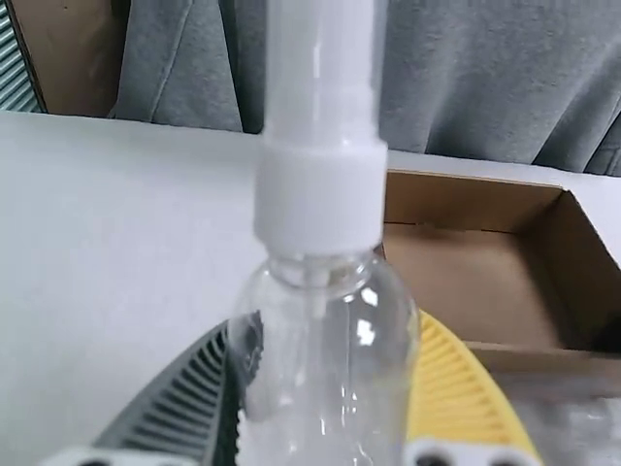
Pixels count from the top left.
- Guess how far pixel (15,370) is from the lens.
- 24.4 centimetres from the camera.
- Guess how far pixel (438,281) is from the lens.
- 33.5 centimetres from the camera.
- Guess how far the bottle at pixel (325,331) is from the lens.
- 8.9 centimetres from the camera.
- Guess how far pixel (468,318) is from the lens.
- 31.0 centimetres from the camera.
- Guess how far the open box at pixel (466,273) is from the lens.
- 34.4 centimetres from the camera.
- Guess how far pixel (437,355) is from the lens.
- 10.1 centimetres from the camera.
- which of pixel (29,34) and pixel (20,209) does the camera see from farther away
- pixel (29,34)
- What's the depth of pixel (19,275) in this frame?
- Maybe 29.3 centimetres.
